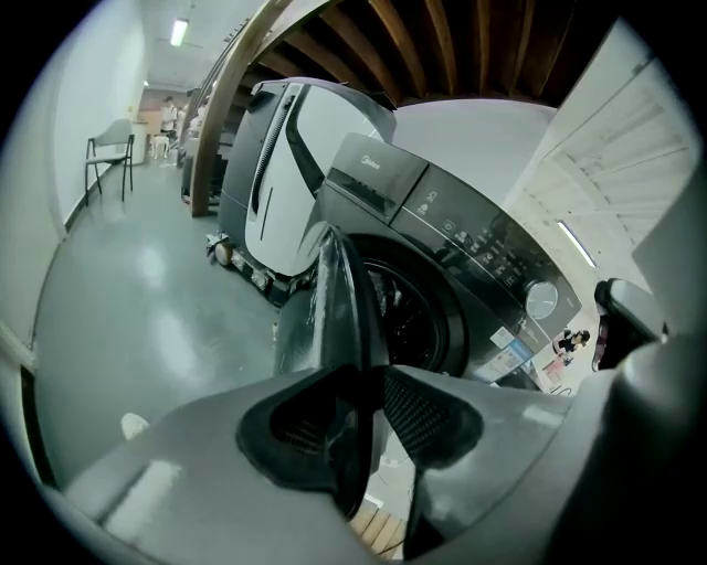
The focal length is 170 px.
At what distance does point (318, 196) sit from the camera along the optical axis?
14.60 inches

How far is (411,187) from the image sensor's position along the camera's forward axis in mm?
249

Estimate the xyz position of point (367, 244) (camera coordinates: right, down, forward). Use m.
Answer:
(0.024, -0.080, 0.326)

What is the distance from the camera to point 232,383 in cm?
53.5

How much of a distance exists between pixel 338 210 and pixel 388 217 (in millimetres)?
119

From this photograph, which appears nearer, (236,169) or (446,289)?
(446,289)

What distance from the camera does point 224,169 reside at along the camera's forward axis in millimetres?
1106

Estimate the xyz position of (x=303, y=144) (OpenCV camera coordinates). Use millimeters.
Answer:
(-180, -489, 465)

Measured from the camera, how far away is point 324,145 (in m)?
0.465

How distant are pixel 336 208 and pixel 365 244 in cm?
10.8

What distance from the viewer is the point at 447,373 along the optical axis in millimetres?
308

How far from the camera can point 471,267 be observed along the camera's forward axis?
23.7 centimetres

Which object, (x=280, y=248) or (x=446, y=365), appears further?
(x=280, y=248)

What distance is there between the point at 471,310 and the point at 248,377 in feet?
2.656

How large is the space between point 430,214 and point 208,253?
1.180m

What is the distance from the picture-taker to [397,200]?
0.879 feet

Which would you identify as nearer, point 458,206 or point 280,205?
point 458,206

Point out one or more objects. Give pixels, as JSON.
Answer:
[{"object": "door", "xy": [334, 292]}]
